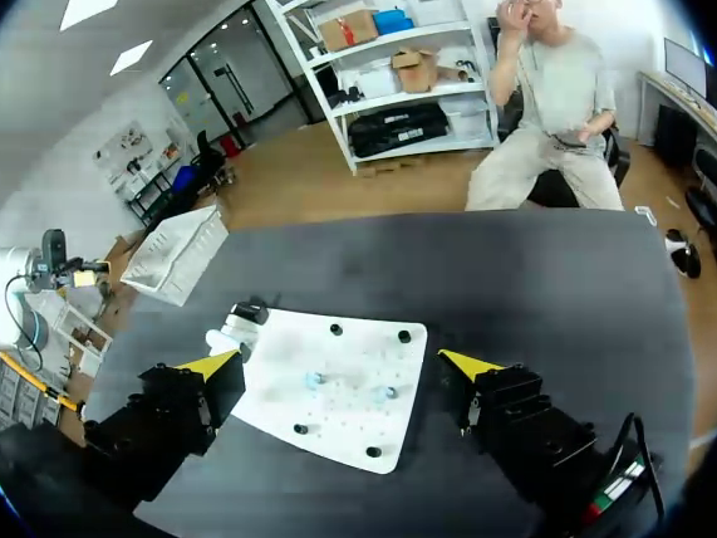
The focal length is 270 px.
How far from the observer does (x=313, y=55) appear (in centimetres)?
150.7

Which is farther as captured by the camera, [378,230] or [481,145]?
[481,145]

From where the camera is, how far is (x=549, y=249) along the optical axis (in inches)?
10.80

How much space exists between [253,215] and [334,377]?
2.300 metres

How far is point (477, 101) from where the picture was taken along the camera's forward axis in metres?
1.406

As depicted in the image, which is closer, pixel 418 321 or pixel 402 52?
pixel 418 321

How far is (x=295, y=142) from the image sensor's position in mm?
3277

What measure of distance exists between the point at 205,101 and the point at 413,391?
536.4 centimetres

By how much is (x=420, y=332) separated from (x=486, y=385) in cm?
20.1

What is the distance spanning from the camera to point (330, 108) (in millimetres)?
1664

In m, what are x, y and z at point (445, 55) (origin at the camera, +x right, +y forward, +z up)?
(0.632, 1.354, 1.495)

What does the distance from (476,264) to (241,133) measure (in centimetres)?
503.5

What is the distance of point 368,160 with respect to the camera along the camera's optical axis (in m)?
2.069

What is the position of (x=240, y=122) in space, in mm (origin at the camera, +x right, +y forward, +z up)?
(-2093, 3898, 2620)

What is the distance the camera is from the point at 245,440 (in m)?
0.248

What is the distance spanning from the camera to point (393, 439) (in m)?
0.206

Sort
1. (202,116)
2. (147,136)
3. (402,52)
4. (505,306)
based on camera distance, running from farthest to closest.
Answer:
(202,116)
(147,136)
(402,52)
(505,306)

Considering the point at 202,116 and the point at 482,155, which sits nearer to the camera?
the point at 482,155

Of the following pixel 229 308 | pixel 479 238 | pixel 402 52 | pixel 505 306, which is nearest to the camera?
pixel 505 306

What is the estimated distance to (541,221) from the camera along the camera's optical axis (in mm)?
303

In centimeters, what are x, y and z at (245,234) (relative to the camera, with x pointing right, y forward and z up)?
(-25.1, 55.1, 7.6)

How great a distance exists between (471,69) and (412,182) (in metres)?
0.968

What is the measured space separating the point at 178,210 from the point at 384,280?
117.23 inches
